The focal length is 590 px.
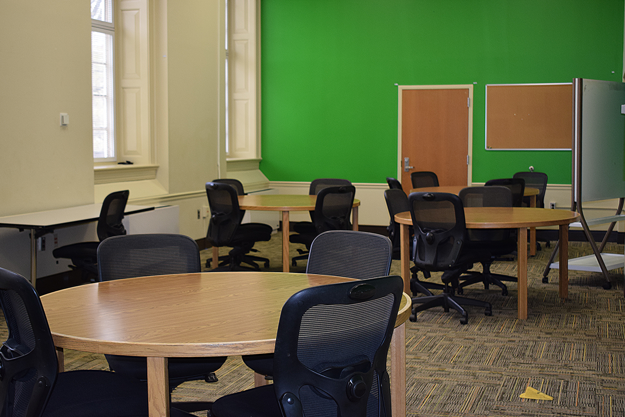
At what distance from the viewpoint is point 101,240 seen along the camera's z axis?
4754 mm

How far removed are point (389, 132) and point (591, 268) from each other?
156 inches

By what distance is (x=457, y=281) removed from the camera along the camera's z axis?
15.9ft

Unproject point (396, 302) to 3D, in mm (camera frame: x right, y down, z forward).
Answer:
(243, 273, 1720)

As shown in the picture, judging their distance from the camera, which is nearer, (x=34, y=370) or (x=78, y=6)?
(x=34, y=370)

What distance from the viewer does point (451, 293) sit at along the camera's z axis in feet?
15.6

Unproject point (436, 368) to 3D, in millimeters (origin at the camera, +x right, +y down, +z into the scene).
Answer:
(727, 943, 3480)

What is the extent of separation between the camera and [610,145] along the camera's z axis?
557 centimetres

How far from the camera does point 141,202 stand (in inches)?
257

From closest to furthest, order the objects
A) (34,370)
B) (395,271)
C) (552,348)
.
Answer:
(34,370), (552,348), (395,271)

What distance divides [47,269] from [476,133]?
5.90 m

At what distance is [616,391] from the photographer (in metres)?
3.08

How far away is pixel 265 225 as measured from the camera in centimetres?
607

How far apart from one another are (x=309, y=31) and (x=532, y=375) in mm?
6888

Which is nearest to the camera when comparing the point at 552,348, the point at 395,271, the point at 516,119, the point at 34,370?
the point at 34,370

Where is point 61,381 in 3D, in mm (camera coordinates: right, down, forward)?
(-874, 604, 2064)

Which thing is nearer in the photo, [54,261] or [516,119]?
[54,261]

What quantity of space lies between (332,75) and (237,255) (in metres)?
4.00

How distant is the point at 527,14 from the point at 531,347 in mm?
5803

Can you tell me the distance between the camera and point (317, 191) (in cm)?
683

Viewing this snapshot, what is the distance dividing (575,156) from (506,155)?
3.13 meters

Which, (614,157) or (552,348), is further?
(614,157)

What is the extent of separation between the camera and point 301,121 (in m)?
9.25
